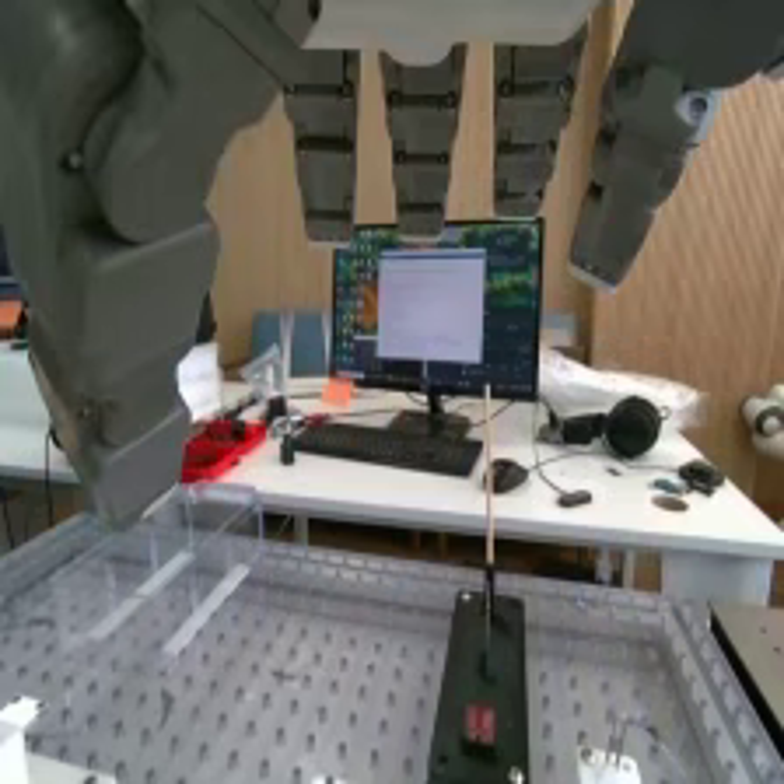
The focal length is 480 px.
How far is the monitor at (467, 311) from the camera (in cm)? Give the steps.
Real size ≈ 52.9 cm
Opposite edges: (334, 311), (540, 311)
Size in the image = 540 - 334 = 206 px
Distance = focal length * real size / size in the image = 480 * 52.9 / 206 = 123.3 cm
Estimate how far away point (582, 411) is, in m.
1.172
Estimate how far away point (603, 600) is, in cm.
50.1
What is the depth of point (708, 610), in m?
0.502
